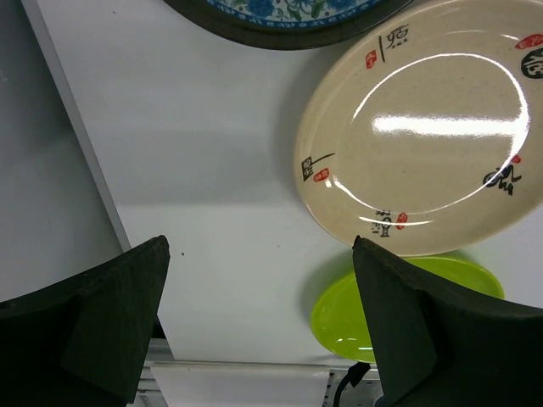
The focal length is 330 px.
Q: Is the fingertip distance to the lime green plate at column 339, row 319 shorter than 10 cm? (yes/no)
A: No
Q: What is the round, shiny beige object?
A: It is a plate.
Q: Check the distance from my fingertips to the beige plate at column 423, row 128. Answer in cm.
A: Approx. 11.1 cm
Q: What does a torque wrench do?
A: It tightens a bolt or nut to a chosen torque.
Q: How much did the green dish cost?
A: Can't tell from the photo.
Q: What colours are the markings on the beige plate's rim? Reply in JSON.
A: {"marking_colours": ["black", "red"]}
